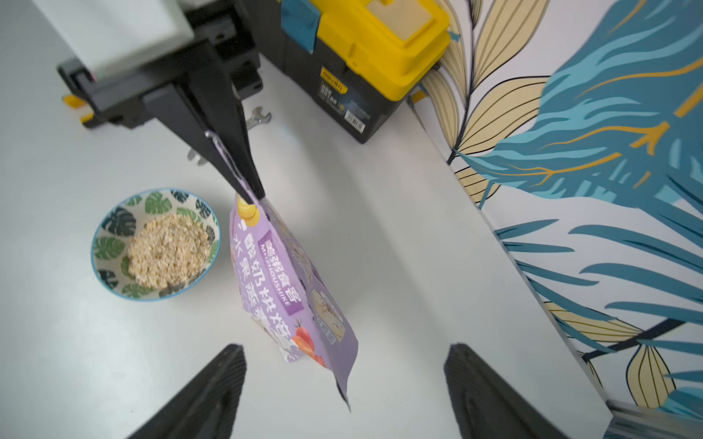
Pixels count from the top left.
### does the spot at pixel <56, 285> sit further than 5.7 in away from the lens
yes

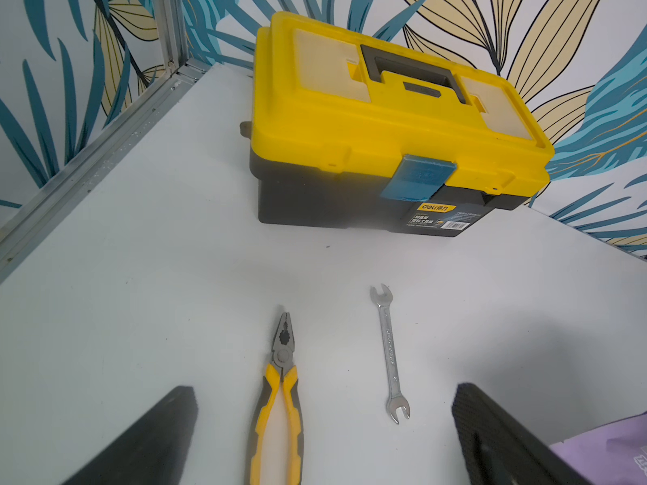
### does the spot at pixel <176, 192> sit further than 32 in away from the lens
no

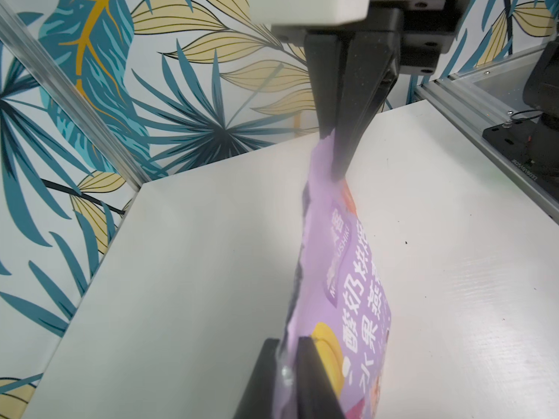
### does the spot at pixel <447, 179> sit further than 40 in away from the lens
no

